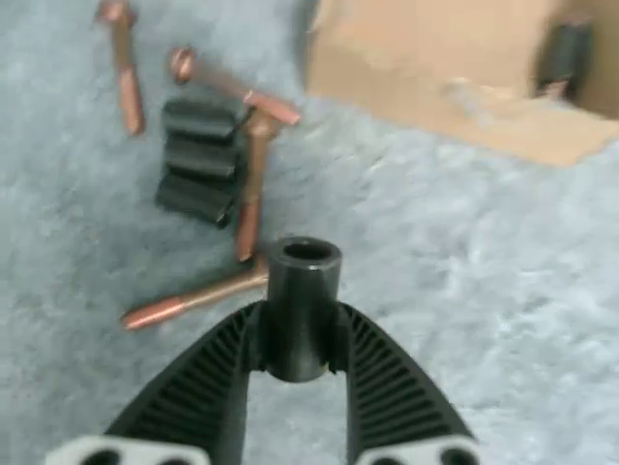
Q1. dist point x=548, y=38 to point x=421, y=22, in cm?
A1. 7.8 centimetres

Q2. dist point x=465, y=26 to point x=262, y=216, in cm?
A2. 16.6 centimetres

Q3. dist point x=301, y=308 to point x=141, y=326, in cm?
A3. 11.9 centimetres

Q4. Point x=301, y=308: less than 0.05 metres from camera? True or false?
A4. False

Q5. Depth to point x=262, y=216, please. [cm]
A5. 22.5 centimetres

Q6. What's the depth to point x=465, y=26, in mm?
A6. 260 millimetres

